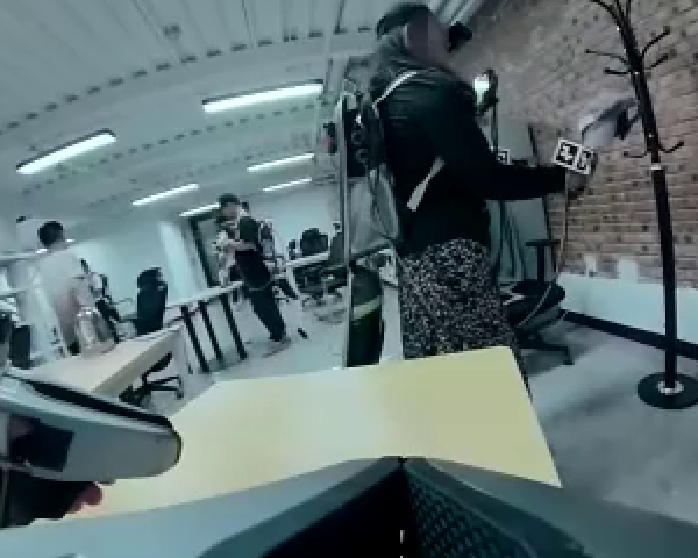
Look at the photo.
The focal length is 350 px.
### Looking at this photo, what's the depth of the spot at pixel [536, 205] in feet? Just the number.
7.2

### closest to cam between the spot at pixel [324, 338] and the spot at pixel [631, 331]?
spot at pixel [631, 331]

### Determine whether the spot at pixel [464, 66] or the spot at pixel [343, 389] is closer to the camera.
spot at pixel [343, 389]

### Between the spot at pixel [187, 73] and the spot at pixel [285, 424], which is nearer the lens?
spot at pixel [285, 424]

